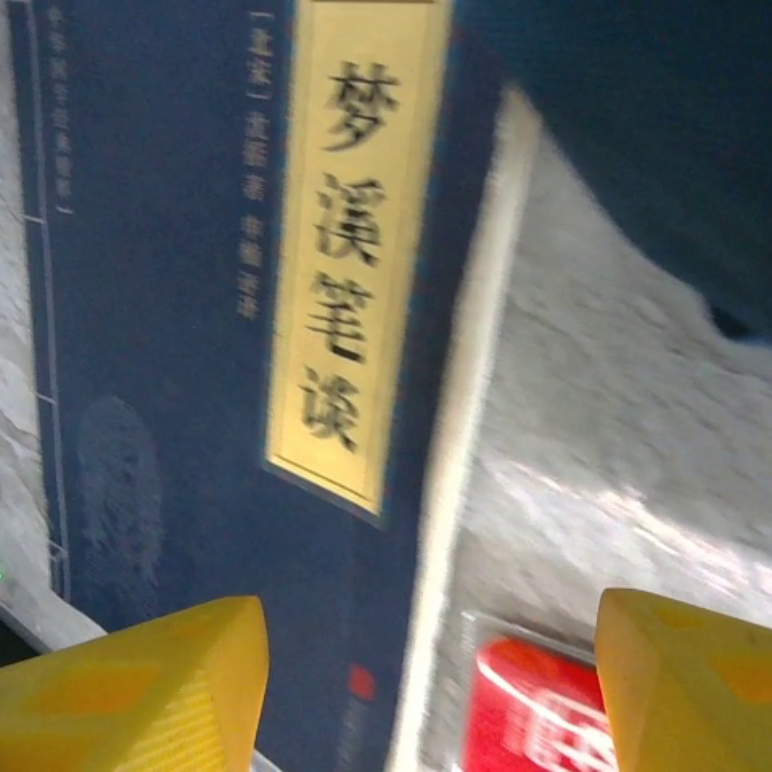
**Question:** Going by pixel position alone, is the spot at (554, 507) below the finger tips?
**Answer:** no

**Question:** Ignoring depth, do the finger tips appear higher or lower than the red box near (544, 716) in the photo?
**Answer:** higher

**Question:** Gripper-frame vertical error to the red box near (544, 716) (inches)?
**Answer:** 1.6 down

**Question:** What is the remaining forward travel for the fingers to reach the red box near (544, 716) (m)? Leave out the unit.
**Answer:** 0.015

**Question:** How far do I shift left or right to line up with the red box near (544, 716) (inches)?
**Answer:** 0.9 right

